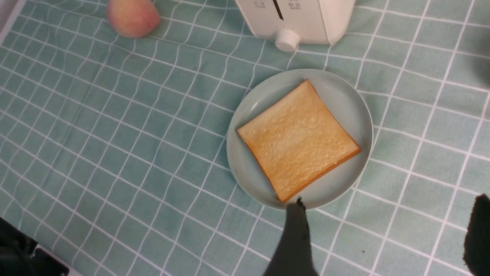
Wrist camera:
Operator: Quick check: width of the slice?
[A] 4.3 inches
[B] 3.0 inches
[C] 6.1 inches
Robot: A
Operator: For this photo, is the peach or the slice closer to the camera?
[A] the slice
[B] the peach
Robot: A
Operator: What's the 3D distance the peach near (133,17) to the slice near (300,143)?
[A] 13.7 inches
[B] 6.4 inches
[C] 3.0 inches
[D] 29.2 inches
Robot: A
